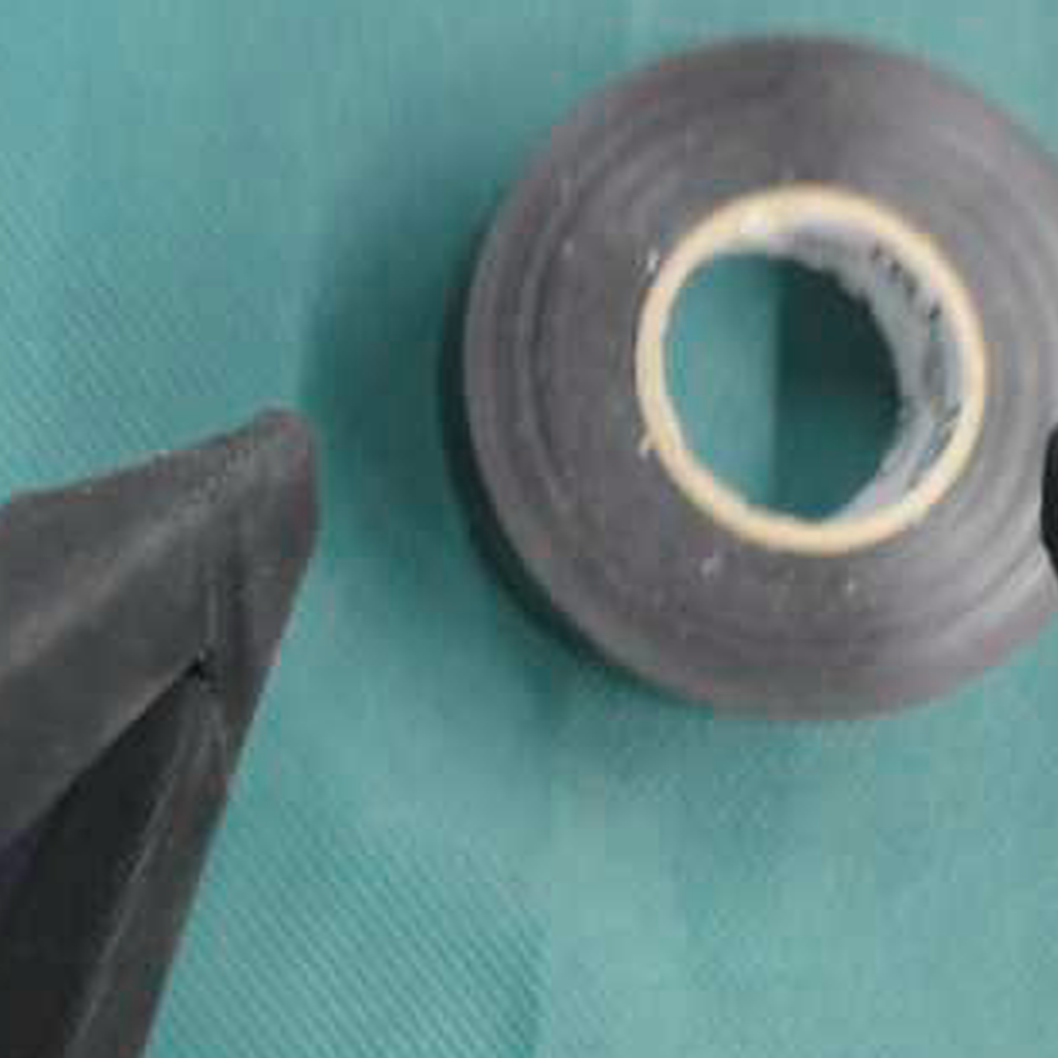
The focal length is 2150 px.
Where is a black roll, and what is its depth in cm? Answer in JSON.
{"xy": [836, 157], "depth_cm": 21.8}
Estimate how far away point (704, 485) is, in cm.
21.2
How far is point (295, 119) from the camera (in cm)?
22.5
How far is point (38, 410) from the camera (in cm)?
21.4
